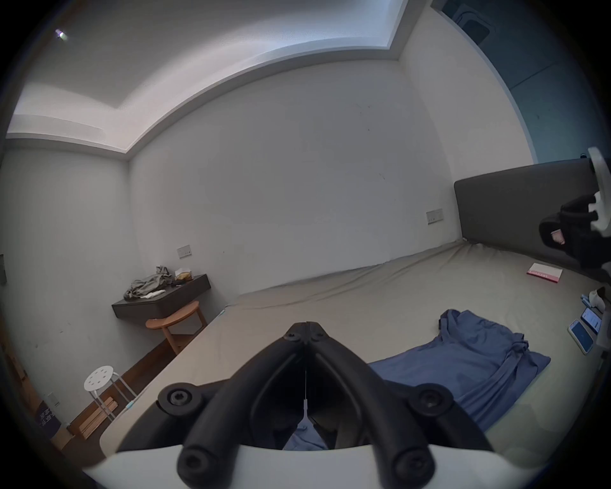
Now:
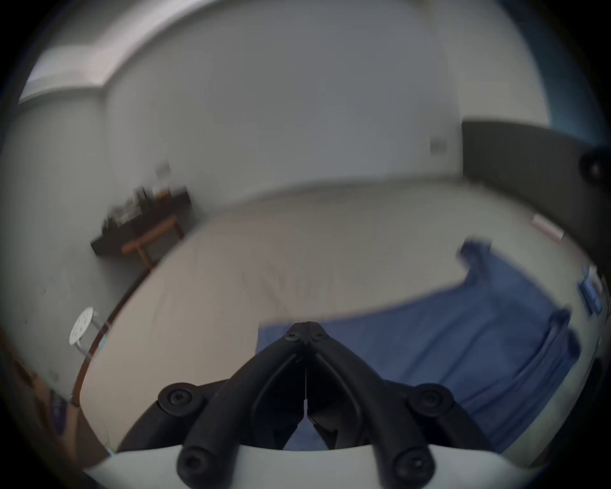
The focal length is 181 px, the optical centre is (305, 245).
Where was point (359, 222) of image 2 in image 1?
[361, 318]
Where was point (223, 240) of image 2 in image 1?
[243, 333]
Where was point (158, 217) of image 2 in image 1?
[181, 301]
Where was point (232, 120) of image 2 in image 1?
[246, 217]
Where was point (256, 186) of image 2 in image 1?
[271, 277]
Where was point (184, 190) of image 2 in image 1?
[205, 275]
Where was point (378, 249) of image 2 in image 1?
[374, 346]
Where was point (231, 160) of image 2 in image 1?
[247, 254]
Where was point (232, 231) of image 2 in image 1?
[250, 324]
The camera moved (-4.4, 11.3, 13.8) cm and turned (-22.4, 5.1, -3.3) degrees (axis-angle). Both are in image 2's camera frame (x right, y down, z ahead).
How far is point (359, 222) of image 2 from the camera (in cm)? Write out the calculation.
Match in image 1: (361, 318)
Lens distortion: too large to triangulate
Depth by eye ≈ 68.1 cm
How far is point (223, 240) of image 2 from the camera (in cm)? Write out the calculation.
Match in image 1: (243, 333)
Lens distortion: too large to triangulate
Depth by eye ≈ 77.1 cm
